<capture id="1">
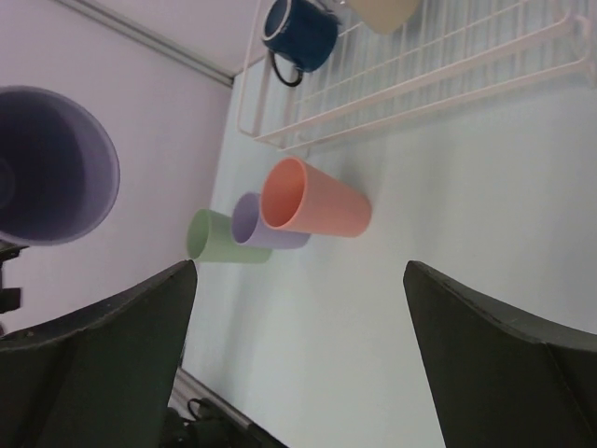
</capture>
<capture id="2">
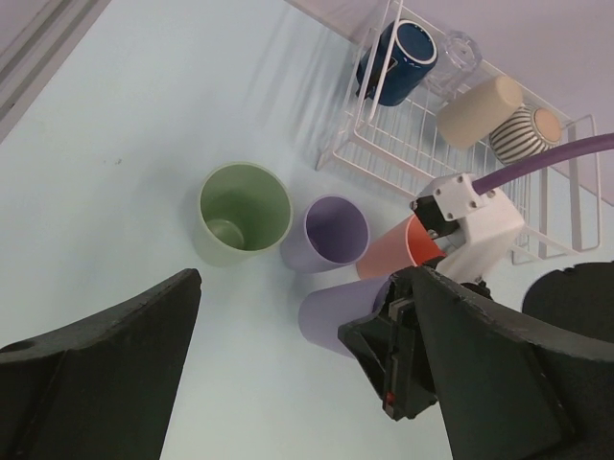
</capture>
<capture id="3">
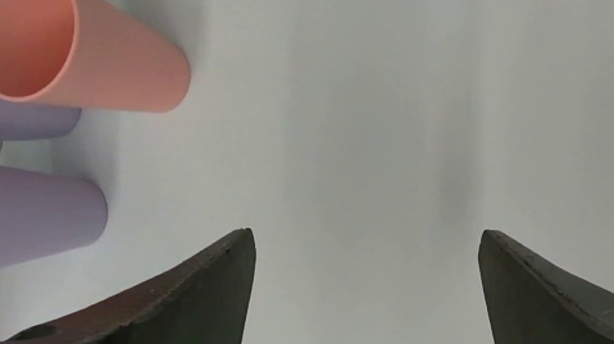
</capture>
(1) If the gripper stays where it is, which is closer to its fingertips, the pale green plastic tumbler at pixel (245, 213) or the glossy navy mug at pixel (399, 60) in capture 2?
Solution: pale green plastic tumbler
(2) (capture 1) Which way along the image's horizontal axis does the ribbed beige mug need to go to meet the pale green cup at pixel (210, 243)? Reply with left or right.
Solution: left
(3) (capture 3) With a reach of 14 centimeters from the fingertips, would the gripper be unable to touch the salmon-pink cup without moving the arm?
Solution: yes
